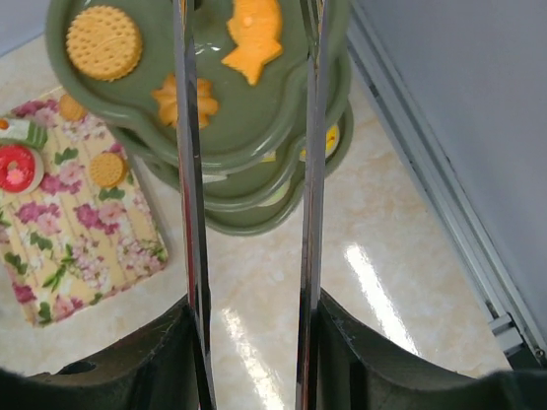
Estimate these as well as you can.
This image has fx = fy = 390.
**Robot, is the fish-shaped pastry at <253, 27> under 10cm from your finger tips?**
nope

